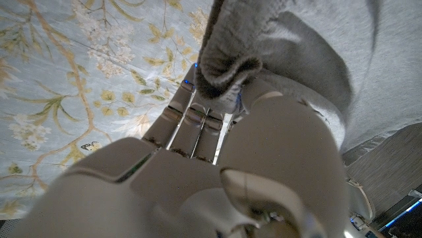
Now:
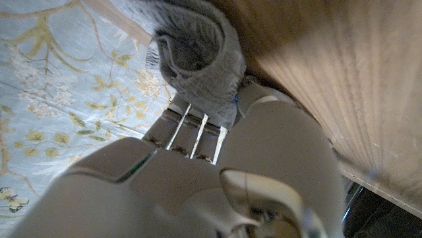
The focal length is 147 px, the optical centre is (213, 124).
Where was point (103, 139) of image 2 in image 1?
[163, 99]
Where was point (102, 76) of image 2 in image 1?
[157, 24]
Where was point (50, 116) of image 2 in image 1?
[116, 75]
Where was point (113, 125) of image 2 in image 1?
[170, 83]
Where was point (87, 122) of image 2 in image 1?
[147, 80]
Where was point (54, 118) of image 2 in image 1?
[119, 77]
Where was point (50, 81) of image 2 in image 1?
[110, 35]
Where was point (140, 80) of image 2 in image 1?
[195, 25]
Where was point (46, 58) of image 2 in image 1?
[103, 6]
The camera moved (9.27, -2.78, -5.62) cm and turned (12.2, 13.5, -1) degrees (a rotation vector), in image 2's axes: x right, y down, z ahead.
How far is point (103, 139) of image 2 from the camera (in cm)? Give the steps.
In image 1: (163, 99)
Lens distortion: small
Corrected for the turn = (163, 99) rotated by (-12.2, -13.5, 1) degrees = (121, 128)
Shift in x = 121 - 103 = 18 px
Pixels from centre = 121 - 213 = -92 px
Depth = (focal length * move right - pixels from centre * move ahead) / shift = (147 * 9.27 - (-92) * (-5.62)) / 18 = (1362.69 - 517.04) / 18 = 845.65 / 18 = 47.0 cm
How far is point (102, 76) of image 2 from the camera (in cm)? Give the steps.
In image 1: (157, 24)
Lens distortion: small, but non-square pixels can throw off triangulation
Estimated depth ~ 41.6 cm
